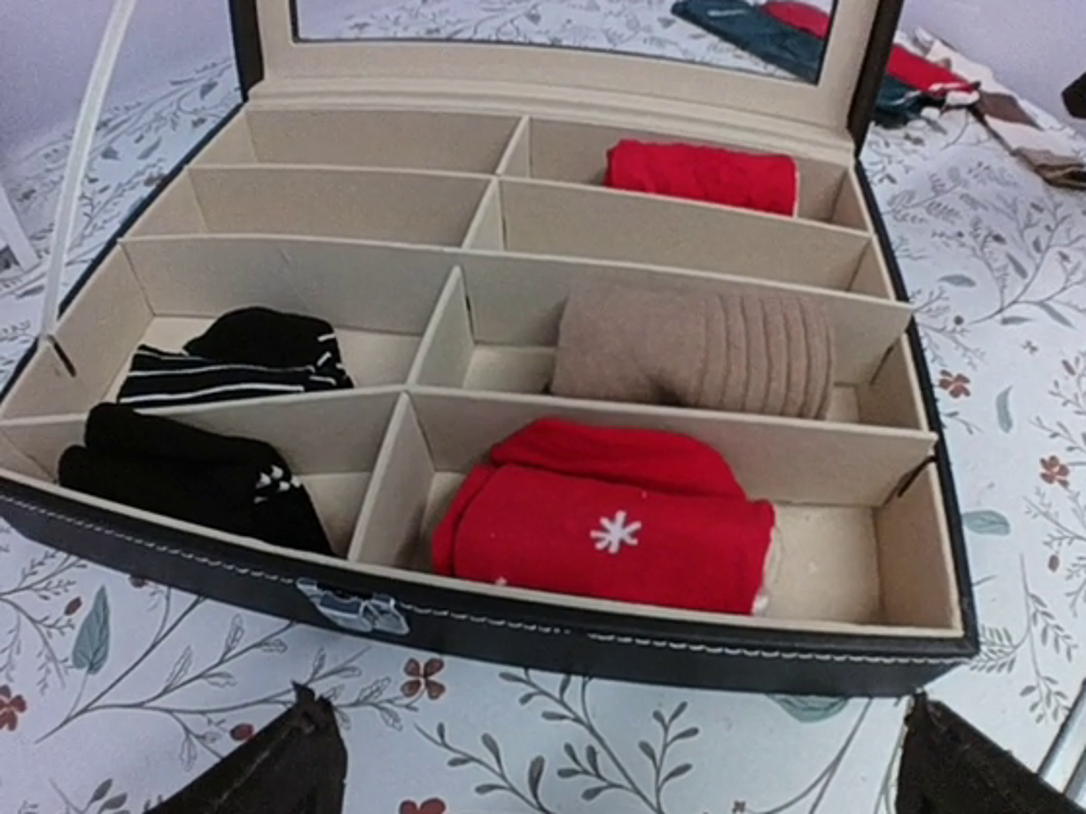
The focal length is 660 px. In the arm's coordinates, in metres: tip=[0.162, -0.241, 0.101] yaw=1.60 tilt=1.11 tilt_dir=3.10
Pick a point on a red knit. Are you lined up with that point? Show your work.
Red knit: at (680, 169)
Spot straight below the gripper: (577, 795)
Error right in the image ~ 0.034 m
Error up in the image ~ 0.229 m
Image right, in the arm's axes = (cos(yaw), sin(yaw)) = (cos(1.60), sin(1.60)) = (-0.029, 1.000)
Image up, in the arm's axes = (-sin(yaw), cos(yaw)) = (-1.000, -0.029)
Move = error right * image right + error up * image up = 0.034 * (-0.029, 1.000) + 0.229 * (-1.000, -0.029) = (-0.230, 0.027) m
Goal = tip + move = (0.162, -0.241) + (-0.230, 0.027) = (-0.068, -0.214) m
Distance to move = sqrt((-0.230)**2 + 0.027**2) = 0.232 m
Lined up (within 0.02 m)? 0.232 >= 0.02, so no
